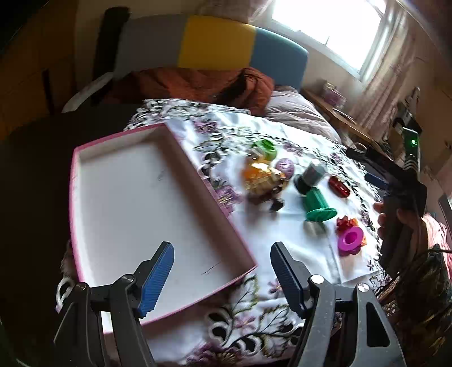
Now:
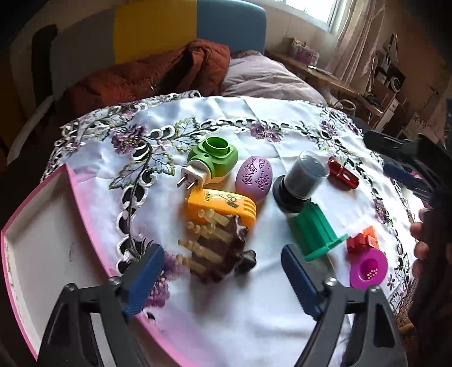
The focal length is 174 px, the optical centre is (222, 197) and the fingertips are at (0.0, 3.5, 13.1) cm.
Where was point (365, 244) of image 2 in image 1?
[349, 223]
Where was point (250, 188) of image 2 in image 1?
[283, 170]
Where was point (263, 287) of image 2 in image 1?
[284, 223]
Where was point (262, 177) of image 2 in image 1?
[290, 168]
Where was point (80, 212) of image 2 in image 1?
[184, 151]
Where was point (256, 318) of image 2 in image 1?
[279, 238]
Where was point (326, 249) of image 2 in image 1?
[322, 210]
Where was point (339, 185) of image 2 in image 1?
[336, 192]
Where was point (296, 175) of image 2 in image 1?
[309, 171]
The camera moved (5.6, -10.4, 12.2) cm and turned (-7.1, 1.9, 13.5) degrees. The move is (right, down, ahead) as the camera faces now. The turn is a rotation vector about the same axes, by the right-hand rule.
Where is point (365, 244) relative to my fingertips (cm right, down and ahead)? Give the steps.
Match in image 1: (349, 223)
Lens distortion: too large to triangulate
Depth by eye ~ 16.4 cm
Right of the camera ~ 18.9 cm
Down from the camera ~ 6.3 cm
From the fingertips = (right, down, depth) - fingertips = (18.9, 6.3, 16.4) - (0.0, 3.5, 13.1) = (18.9, 2.8, 3.3) cm
Between the fingers? no
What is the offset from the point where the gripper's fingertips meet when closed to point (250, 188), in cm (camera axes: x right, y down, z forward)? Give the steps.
Match in image 1: (283, 170)
Lens distortion: small
With the camera's turn undone = (283, 170) rotated by (7.1, -1.9, -13.5) degrees = (268, 135)
Disparity in y = 135 - 188 = -53 px
Pixels from centre = 135 - 197 = -62 px
Depth = (focal length * move down - pixels from centre * move ahead) / disparity = (174 * (-10.4) - (-62) * 12.2) / (-53) = (-1809.6 - (-756.4)) / (-53) = -1053.2 / (-53) = 19.9 cm
Right of the camera = (x - centre x) * depth / focal length = (250 - 222) * 19.9 / 174 = 3.2 cm
Down from the camera = (y - centre y) * depth / focal length = (188 - 197) * 19.9 / 174 = -1.0 cm
From the fingertips = (right, down, depth) - fingertips = (3.2, -1.0, 19.9) - (0.0, 3.5, 13.1) = (3.2, -4.5, 6.8) cm
Between the fingers? no
